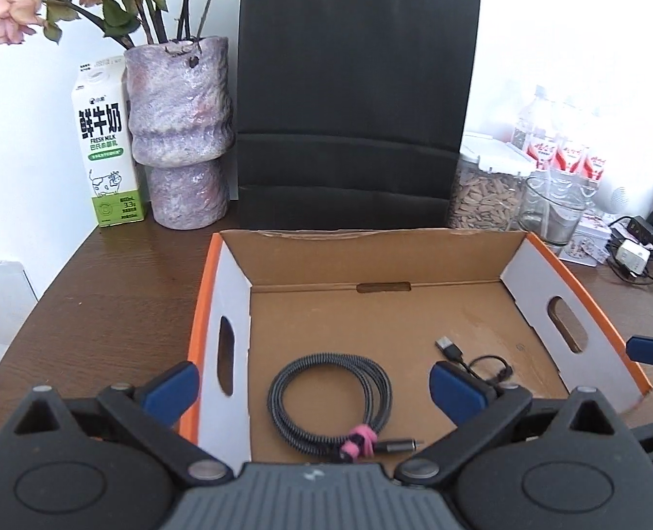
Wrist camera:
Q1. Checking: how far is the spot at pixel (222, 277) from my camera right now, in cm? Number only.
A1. 28.9

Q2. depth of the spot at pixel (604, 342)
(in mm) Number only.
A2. 244

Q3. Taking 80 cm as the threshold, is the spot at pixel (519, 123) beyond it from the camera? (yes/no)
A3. no

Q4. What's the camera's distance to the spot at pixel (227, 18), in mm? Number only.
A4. 383

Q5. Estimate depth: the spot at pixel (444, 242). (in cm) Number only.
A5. 35.6

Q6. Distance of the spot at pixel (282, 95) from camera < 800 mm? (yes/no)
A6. yes

